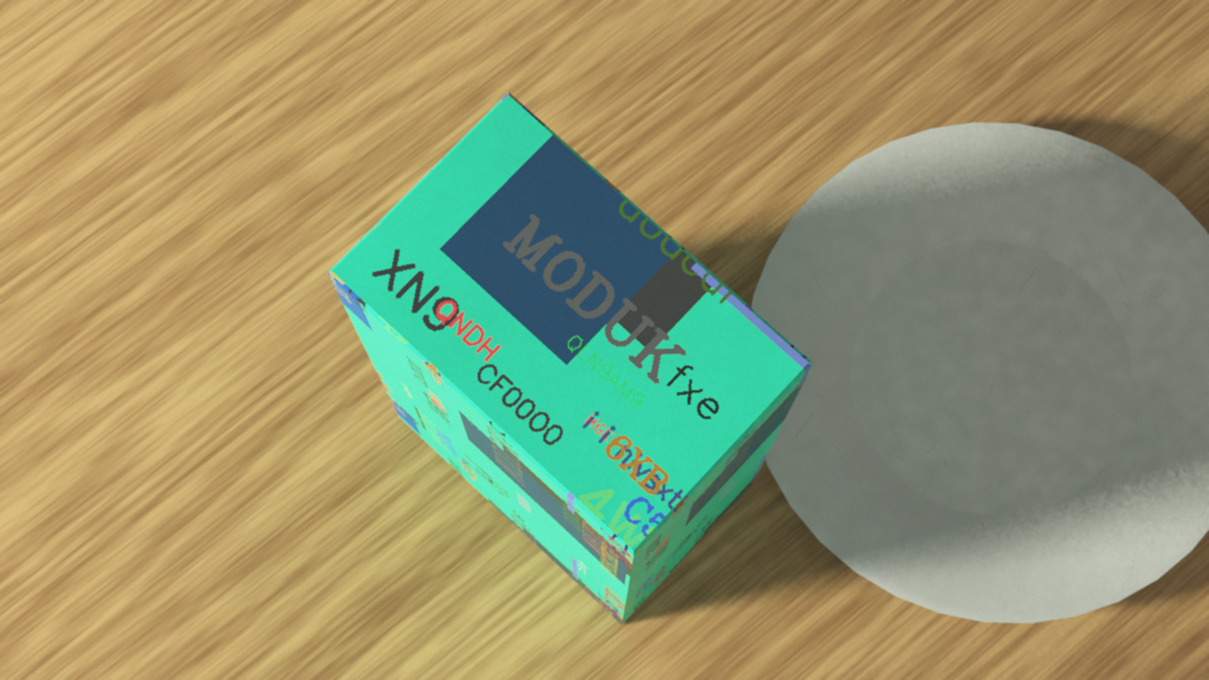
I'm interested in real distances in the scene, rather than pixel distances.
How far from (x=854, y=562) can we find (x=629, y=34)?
185 mm

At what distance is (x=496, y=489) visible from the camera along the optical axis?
54.4 centimetres

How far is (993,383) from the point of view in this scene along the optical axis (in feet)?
1.962

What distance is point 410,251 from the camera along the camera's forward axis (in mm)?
436

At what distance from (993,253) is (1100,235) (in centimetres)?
3.3

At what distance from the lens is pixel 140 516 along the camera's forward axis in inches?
23.26

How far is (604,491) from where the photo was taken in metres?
0.424

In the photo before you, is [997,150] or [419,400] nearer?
[419,400]

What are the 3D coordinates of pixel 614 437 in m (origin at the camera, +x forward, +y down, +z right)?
(0.426, 0.021, 0.002)

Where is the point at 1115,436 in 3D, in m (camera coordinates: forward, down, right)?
(0.595, 0.029, 0.156)

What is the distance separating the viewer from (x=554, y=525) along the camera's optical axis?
499 millimetres

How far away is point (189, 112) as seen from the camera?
621mm

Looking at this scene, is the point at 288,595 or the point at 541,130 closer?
the point at 541,130

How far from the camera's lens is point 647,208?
61.5cm

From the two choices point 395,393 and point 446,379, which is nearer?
point 446,379

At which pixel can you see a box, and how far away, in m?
(568, 355), 0.431 m

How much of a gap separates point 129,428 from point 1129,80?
334 mm

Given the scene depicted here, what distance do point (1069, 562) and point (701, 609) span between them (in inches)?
4.32
